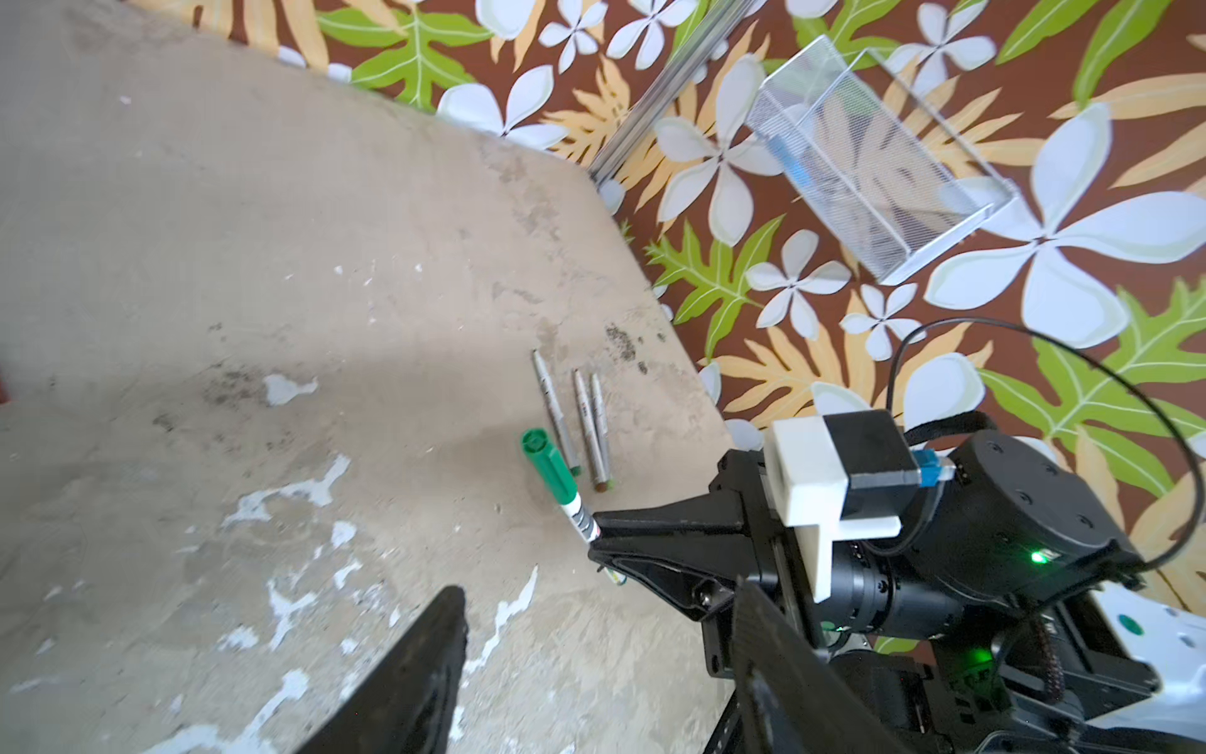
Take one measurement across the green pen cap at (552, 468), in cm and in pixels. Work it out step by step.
True size ≈ 3.7 cm
Edge pixels: (527, 431), (573, 499)
Apparent size = √((573 − 527)² + (499 − 431)²) = 82 px
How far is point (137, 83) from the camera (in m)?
0.309
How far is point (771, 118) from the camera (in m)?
0.517
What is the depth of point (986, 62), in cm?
48.4
